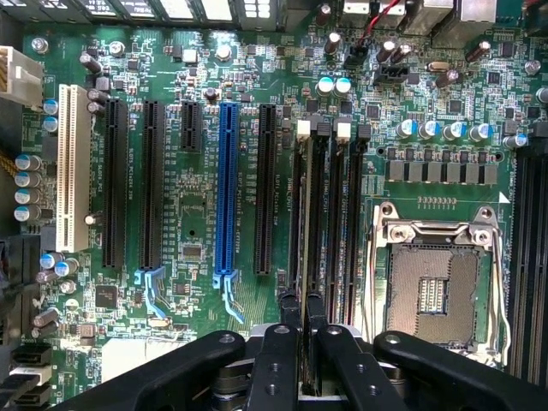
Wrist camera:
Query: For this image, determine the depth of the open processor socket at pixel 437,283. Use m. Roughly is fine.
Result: The camera is 0.19 meters from the open processor socket at pixel 437,283.
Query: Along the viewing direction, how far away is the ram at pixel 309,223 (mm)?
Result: Estimated at 183 millimeters.
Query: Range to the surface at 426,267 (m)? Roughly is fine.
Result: That's 0.19 meters.
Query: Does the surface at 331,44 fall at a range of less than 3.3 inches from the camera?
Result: No
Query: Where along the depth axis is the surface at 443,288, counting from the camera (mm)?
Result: It's 187 millimeters away.
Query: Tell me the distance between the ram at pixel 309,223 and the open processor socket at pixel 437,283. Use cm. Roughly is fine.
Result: About 8 centimeters, straight-line.
